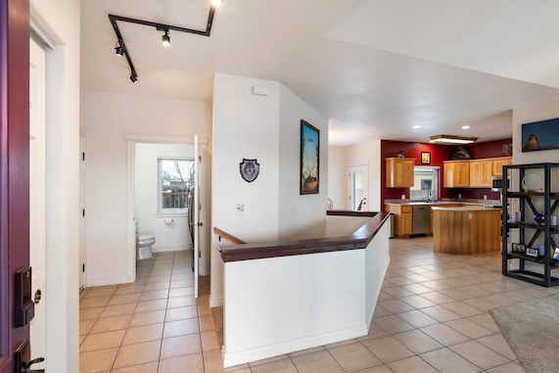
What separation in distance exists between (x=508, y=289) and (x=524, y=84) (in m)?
2.59

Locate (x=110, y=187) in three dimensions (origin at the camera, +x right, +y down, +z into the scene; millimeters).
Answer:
(-2329, 13, 4090)

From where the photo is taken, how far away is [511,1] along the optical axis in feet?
6.76

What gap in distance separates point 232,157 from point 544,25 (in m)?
3.11

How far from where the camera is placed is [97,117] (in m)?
4.05

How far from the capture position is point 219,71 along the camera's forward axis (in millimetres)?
3210

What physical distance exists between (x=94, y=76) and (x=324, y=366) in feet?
12.7

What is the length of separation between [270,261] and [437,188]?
7647 millimetres

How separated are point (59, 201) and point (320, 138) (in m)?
4.10

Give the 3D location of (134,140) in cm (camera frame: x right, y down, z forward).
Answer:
(-204, -65, 417)

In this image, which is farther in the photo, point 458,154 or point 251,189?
point 458,154

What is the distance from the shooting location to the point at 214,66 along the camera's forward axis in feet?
10.0

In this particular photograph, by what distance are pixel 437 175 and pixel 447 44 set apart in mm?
6560

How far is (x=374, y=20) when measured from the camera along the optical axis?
2.27 m

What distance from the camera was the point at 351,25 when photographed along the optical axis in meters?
2.32

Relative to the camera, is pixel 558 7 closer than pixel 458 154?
Yes

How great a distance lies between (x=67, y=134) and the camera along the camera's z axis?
4.90 feet

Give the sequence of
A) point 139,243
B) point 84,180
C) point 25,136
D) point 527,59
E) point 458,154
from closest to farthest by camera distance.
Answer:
point 25,136, point 527,59, point 84,180, point 139,243, point 458,154

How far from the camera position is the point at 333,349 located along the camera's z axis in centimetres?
238

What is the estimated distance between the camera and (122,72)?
3357 mm

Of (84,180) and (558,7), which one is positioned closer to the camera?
(558,7)

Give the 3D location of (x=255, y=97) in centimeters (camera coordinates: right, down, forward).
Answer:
(-28, -104, 339)

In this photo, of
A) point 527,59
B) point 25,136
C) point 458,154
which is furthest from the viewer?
point 458,154
